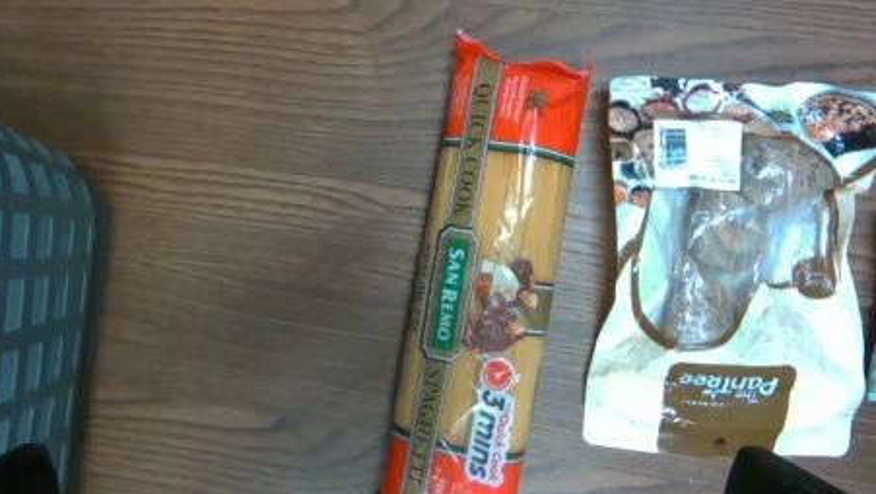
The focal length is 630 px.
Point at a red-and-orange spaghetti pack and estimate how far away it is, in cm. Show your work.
Location: (488, 259)
Endpoints: (416, 287), (548, 312)
Size in the image = sqrt((548 - 416)^2 + (312 - 287)^2) = 134 px
Real size: about 8.0 cm
Distance = focal length * real size / size in the image = 630 * 8.0 / 134 = 37.6 cm
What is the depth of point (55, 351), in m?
0.356
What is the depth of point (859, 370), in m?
0.364
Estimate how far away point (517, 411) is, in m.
0.373
